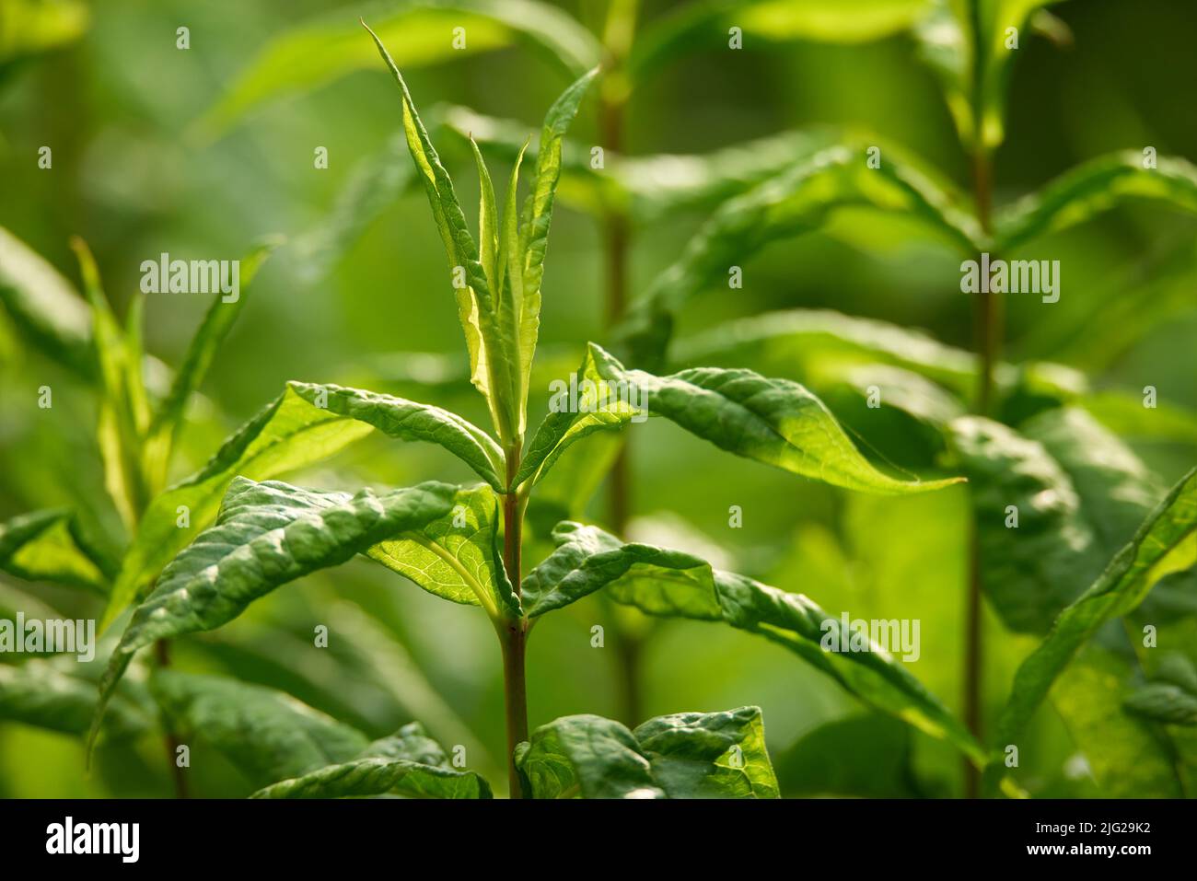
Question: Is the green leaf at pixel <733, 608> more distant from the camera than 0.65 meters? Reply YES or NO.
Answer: NO.

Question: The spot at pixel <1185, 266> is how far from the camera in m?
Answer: 0.475 meters.

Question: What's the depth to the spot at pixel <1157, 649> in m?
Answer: 0.396 meters.

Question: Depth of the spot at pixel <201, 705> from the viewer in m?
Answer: 0.395 meters.

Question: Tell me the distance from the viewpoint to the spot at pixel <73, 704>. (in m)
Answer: 0.417 meters.

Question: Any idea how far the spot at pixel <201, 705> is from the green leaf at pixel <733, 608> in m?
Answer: 0.131 meters.

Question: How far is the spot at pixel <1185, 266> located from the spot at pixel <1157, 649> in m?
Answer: 0.127 meters.

